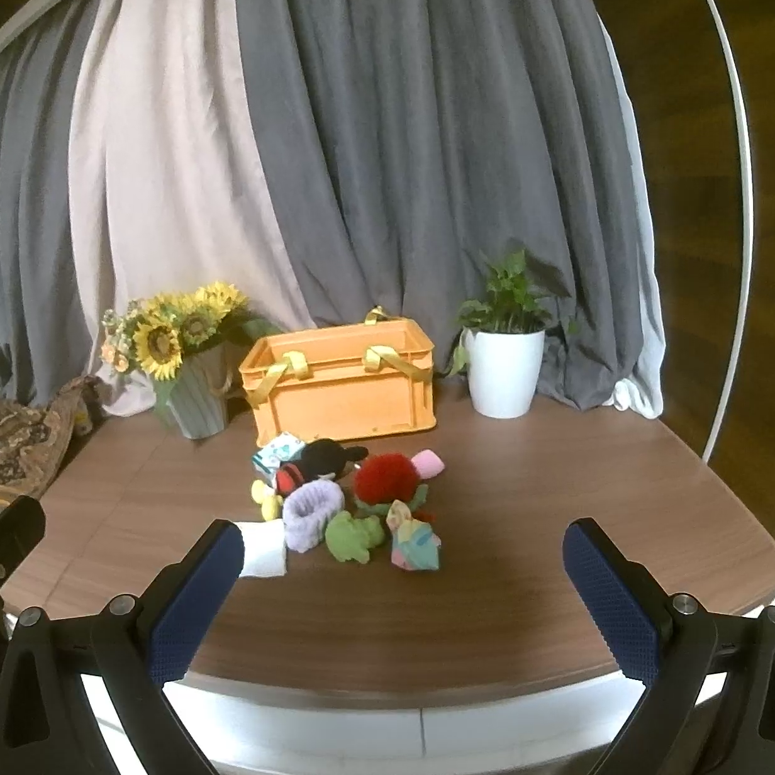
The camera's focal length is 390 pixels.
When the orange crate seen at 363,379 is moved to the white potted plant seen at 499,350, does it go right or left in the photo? Right.
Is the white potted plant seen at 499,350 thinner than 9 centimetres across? No.
